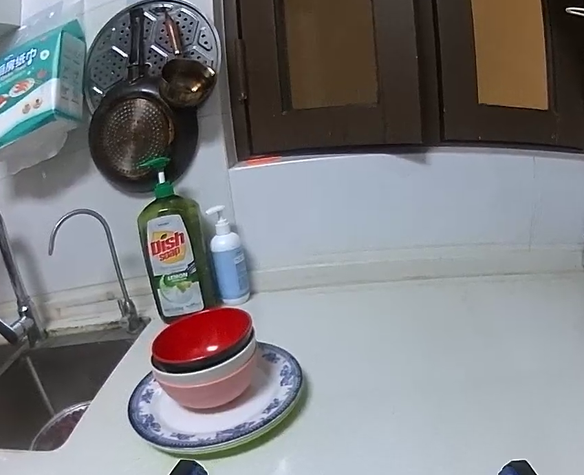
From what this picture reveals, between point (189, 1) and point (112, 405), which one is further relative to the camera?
point (189, 1)

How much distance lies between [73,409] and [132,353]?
0.907 ft

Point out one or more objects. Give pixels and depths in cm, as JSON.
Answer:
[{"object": "counter", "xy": [450, 394], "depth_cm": 43.8}]

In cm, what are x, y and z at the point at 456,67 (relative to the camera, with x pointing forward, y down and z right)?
(75.6, -35.4, 30.4)

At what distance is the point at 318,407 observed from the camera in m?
0.452

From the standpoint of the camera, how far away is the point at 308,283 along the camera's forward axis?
2.669ft

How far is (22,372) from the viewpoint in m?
0.761

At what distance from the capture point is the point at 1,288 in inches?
35.32

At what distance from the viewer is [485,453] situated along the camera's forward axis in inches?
13.31

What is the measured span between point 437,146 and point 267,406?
1.967ft

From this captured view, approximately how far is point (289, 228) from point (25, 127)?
1.807 ft

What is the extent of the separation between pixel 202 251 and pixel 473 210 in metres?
0.505

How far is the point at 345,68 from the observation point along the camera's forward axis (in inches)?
30.65

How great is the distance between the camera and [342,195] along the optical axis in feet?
2.562

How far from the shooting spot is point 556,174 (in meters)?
0.724

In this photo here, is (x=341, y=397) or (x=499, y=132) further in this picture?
(x=499, y=132)

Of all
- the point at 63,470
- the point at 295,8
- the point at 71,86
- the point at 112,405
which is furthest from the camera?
the point at 295,8

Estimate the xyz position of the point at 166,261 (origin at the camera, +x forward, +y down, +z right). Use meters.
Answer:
(0.706, 0.033, -0.215)
